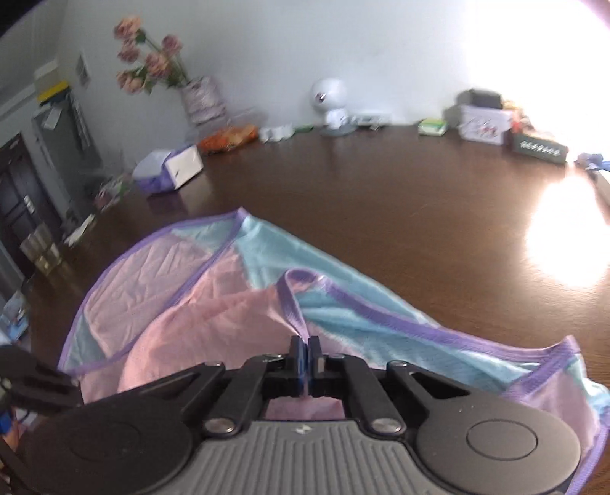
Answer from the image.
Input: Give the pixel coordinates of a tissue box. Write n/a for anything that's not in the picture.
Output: (x=172, y=170)
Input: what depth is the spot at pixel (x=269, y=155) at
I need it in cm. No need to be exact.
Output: 56 cm
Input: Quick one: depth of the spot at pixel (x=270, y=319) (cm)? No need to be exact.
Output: 19 cm
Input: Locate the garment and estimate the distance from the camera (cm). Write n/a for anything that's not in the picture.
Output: (x=267, y=305), 20 cm
